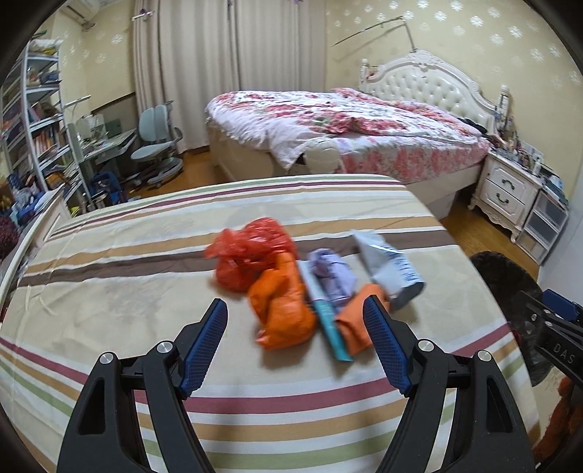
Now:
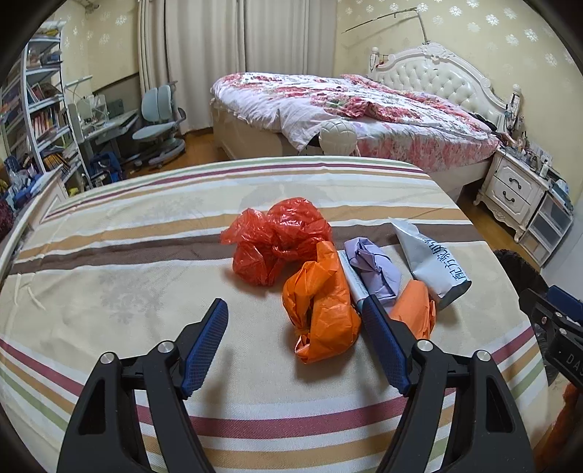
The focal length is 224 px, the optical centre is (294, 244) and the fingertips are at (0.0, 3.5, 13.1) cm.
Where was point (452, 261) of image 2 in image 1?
[406, 265]
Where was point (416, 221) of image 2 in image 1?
[383, 230]
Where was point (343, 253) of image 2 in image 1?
[307, 262]
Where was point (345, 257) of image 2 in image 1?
[308, 266]
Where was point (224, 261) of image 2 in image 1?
[209, 272]
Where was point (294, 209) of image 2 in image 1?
[261, 227]
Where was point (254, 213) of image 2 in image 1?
[230, 232]
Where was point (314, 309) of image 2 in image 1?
[271, 307]
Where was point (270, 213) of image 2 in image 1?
[243, 231]
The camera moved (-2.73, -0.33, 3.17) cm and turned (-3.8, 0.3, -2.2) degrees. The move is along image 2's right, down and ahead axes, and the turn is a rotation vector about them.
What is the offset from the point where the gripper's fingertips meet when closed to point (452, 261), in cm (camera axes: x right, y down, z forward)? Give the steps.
In image 1: (406, 265)
Lens distortion: too large to triangulate
Estimated depth ≈ 13.7 cm
Right of the camera ≈ 11.8 cm
Down from the camera ≈ 1.2 cm
Offset = (right, down, depth) − fingertips = (11.8, 1.2, 13.7) − (0.0, 3.5, 13.1) = (11.8, -2.3, 0.6) cm
Would closing now pinch that exact spot? no
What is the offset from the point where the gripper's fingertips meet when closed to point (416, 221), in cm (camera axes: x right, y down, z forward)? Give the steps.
In image 1: (383, 230)
Lens distortion: too large to triangulate
Estimated depth ≈ 21.4 cm
Right of the camera ≈ 13.1 cm
Down from the camera ≈ -2.6 cm
Offset = (right, down, depth) − fingertips = (13.1, -2.6, 21.4) − (0.0, 3.5, 13.1) = (13.1, -6.1, 8.3) cm
Would closing now pinch that exact spot? no
